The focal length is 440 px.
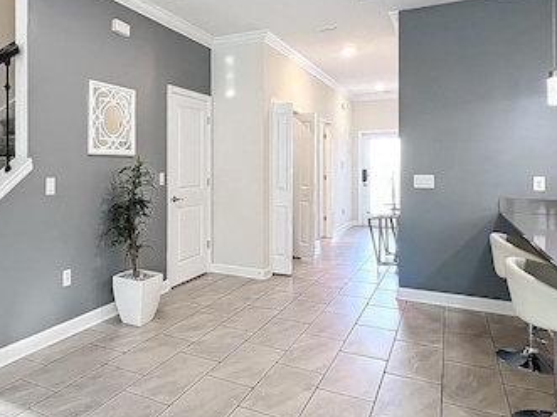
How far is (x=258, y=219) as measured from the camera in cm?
507

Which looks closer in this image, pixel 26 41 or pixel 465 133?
pixel 26 41

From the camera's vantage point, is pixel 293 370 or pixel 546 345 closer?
pixel 293 370

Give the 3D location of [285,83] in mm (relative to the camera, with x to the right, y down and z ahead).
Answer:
(39, -1628, 5644)

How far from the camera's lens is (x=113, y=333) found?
333 cm

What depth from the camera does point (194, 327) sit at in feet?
11.8

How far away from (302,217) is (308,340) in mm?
3177

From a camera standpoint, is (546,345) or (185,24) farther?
(185,24)

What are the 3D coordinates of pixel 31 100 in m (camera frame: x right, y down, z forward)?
(-1.74, -0.76, 2.74)

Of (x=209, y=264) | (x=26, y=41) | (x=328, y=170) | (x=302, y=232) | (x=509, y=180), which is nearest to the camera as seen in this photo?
(x=26, y=41)

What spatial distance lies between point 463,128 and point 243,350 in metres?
2.87

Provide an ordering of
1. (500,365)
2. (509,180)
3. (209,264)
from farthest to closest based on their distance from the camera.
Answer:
(209,264) → (509,180) → (500,365)

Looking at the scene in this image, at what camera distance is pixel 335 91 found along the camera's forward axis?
8406 mm

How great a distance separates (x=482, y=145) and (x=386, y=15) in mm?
1567

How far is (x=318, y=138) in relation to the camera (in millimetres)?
6930

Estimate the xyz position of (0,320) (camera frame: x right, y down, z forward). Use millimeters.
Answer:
(-1816, 735, 2634)

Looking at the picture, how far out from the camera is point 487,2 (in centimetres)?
428

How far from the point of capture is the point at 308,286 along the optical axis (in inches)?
198

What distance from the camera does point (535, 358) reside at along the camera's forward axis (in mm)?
3353

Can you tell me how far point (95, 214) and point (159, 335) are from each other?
109 centimetres

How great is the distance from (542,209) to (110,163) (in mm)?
3685

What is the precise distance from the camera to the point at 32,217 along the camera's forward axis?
282 cm

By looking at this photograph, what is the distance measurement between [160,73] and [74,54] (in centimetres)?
117
